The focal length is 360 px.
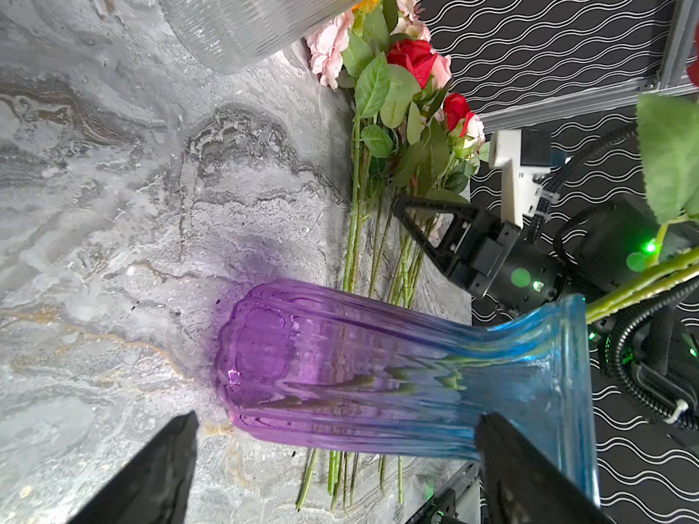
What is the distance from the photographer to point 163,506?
0.083 meters

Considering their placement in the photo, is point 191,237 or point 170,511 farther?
point 191,237

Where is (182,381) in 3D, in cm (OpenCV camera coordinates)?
(-10.9, 7.1, 24.1)

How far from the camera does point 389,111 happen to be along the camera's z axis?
0.378 metres

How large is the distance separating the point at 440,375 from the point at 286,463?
0.192 m

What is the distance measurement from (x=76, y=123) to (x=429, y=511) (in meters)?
0.636

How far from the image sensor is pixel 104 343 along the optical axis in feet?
0.661

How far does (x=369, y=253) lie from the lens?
0.451 meters

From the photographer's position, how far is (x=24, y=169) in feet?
0.549

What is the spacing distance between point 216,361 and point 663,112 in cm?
27.0

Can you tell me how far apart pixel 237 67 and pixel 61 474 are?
0.822 feet

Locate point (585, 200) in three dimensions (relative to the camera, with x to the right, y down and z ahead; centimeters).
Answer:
(51.5, -13.1, 79.5)

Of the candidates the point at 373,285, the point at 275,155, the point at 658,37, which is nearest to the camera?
the point at 275,155

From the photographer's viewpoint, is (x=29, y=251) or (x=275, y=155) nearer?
(x=29, y=251)

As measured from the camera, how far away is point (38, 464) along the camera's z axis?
180 mm

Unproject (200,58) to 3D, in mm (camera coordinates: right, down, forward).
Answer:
(-107, -137, 242)

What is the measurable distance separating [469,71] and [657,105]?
2.323ft

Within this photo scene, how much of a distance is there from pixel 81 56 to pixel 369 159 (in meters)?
0.268

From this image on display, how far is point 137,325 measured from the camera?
8.49 inches

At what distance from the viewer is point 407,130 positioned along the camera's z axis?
1.303 feet

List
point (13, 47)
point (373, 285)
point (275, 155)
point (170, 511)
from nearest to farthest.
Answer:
point (170, 511), point (13, 47), point (275, 155), point (373, 285)

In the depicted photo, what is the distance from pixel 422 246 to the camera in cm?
33.7

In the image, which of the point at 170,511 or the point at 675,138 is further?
the point at 675,138
